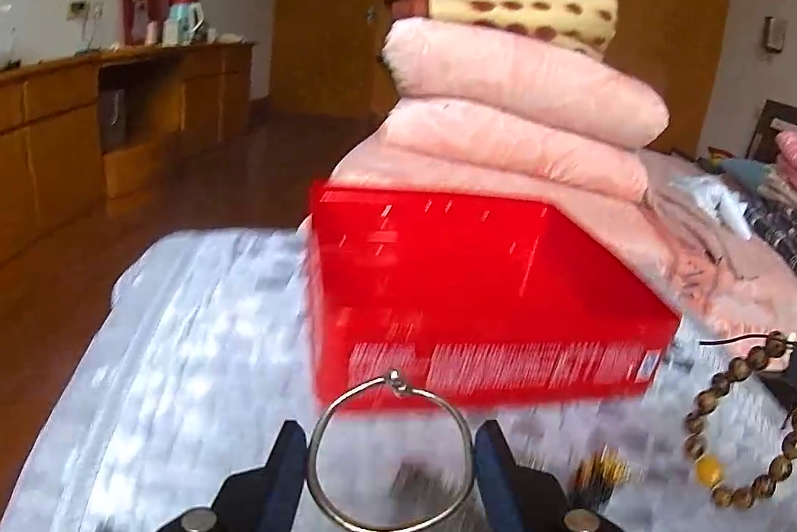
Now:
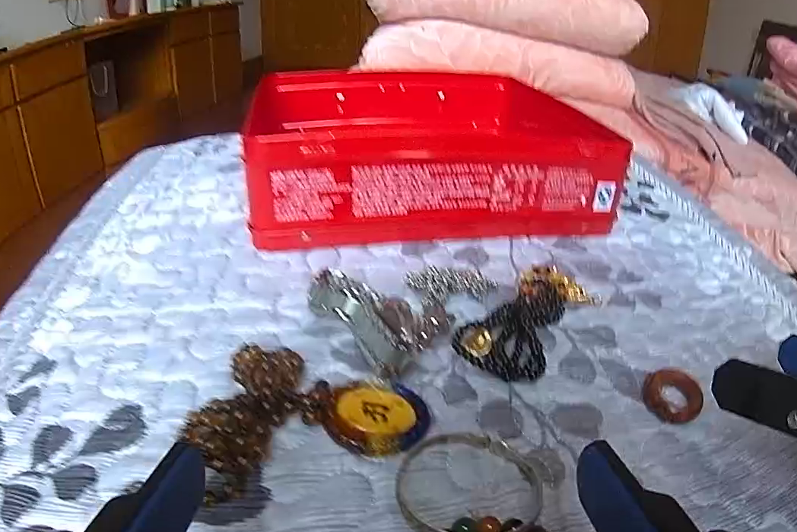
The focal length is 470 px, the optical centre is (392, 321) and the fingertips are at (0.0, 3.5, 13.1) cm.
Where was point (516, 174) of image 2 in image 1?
[579, 352]
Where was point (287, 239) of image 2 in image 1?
[356, 409]
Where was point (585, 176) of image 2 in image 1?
[637, 349]
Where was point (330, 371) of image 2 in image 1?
out of view
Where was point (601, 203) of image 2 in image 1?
[645, 369]
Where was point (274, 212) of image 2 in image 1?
[349, 383]
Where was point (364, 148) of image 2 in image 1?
[445, 328]
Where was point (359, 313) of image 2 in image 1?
[441, 512]
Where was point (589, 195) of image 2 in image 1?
[636, 365]
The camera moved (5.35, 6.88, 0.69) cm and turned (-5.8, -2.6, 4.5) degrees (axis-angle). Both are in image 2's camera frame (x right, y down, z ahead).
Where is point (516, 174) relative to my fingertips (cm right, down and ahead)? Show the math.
Same point in image 1: (579, 352)
Lens distortion: too large to triangulate
Depth by eye ≈ 25.7 cm
Right of the camera ≈ 7.2 cm
Down from the camera ≈ -8.5 cm
From the fingertips = (right, down, depth) − fingertips = (7.2, -8.5, 25.7) − (0.0, 3.5, 13.1) = (7.2, -12.0, 12.6) cm
Between the fingers? no
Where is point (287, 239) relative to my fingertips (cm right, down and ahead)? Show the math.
Same point in image 1: (356, 409)
Lens distortion: small
Corrected for the turn = (356, 409) rotated by (5.8, 2.6, -4.5) degrees = (383, 362)
Shift in y = 362 − 239 = 123 px
Pixels from centre = 362 − 321 = 41 px
Depth = (focal length × move down − pixels from centre × move ahead) ÷ shift = (470 × 6.88 − 41 × 0.69) ÷ 123 = (3233.6 − 28.29) ÷ 123 = 3205.31 ÷ 123 = 26.1 cm
Right of the camera ≈ -6.0 cm
Down from the camera ≈ -4.7 cm
From the fingertips = (right, down, depth) − fingertips = (-6.0, -4.7, 26.1) − (0.0, 3.5, 13.1) = (-6.0, -8.2, 13.0) cm
Between the fingers? no
